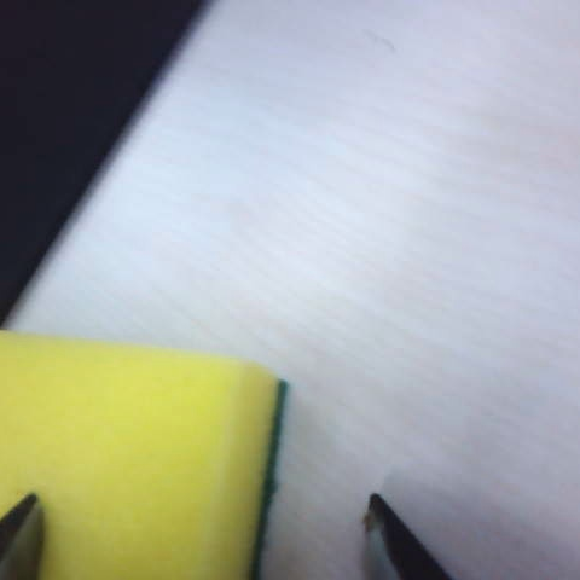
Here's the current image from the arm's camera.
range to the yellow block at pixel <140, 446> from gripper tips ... 2 cm
